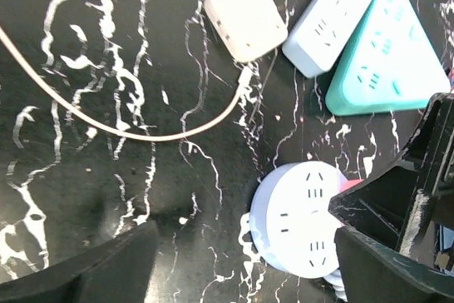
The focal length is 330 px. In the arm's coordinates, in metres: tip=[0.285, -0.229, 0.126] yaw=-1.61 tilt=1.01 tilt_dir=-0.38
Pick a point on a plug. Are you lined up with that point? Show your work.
Plug: at (247, 22)
Spot straight below the gripper: (176, 223)
Error right in the image ≈ 0.048 m
Error up in the image ≈ 0.165 m
Image right, in the arm's axes = (cos(yaw), sin(yaw)) = (cos(-1.61), sin(-1.61)) = (-0.039, -0.999)
Image up, in the arm's axes = (-sin(yaw), cos(yaw)) = (0.999, -0.039)
Move = error right × image right + error up × image up = 0.048 × (-0.039, -0.999) + 0.165 × (0.999, -0.039) = (0.163, -0.054) m
Goal = tip + move = (0.285, -0.229) + (0.163, -0.054) = (0.448, -0.283) m
Distance to move = √(0.163² + (-0.054)²) = 0.172 m
Lined up (within 0.02 m)? 0.172 ≥ 0.02, so no
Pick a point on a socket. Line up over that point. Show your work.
Socket: at (389, 68)
Spot straight below the gripper: (176, 223)
Error right in the image ≈ 0.194 m
Error up in the image ≈ 0.152 m
Image right, in the arm's axes = (cos(yaw), sin(yaw)) = (cos(-1.61), sin(-1.61)) = (-0.039, -0.999)
Image up, in the arm's axes = (-sin(yaw), cos(yaw)) = (0.999, -0.039)
Move = error right × image right + error up × image up = 0.194 × (-0.039, -0.999) + 0.152 × (0.999, -0.039) = (0.144, -0.200) m
Goal = tip + move = (0.285, -0.229) + (0.144, -0.200) = (0.429, -0.429) m
Distance to move = √(0.144² + (-0.200)²) = 0.246 m
Lined up already (within 0.02 m)? 0.246 ≥ 0.02, so no
